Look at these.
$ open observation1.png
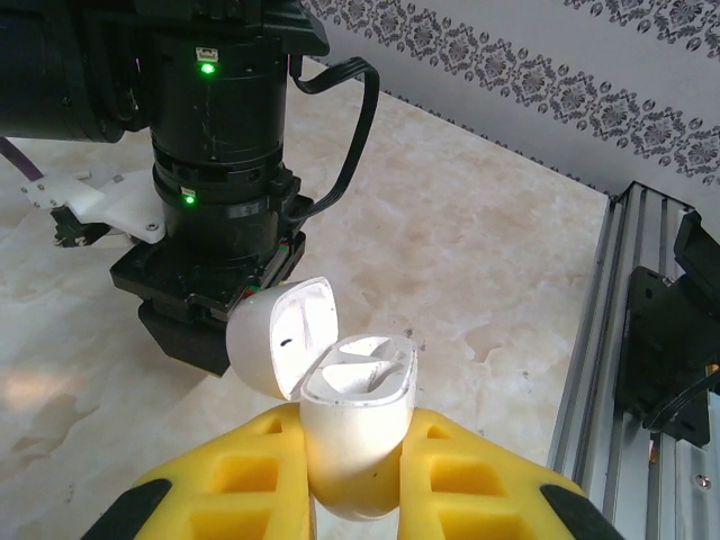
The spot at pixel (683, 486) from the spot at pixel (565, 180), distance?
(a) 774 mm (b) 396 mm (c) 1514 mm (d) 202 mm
b
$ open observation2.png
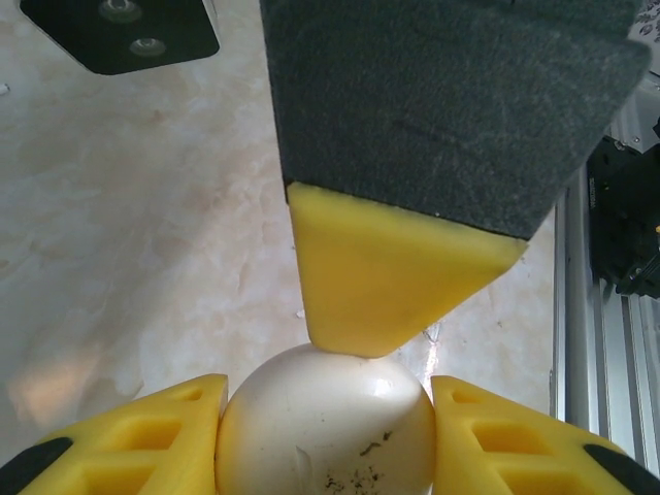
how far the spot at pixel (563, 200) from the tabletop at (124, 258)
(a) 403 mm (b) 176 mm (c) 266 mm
a
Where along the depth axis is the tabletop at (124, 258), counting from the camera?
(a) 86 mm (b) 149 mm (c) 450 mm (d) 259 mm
d
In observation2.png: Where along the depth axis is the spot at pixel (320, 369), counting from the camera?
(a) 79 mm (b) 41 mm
a
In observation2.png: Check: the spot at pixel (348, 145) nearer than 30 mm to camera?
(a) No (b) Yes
a
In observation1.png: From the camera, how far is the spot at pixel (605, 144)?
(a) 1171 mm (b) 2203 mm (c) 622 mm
c
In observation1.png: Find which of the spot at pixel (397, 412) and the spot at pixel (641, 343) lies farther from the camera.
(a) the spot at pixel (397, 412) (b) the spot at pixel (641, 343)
b
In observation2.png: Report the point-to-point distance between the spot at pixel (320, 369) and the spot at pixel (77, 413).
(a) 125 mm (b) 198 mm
b
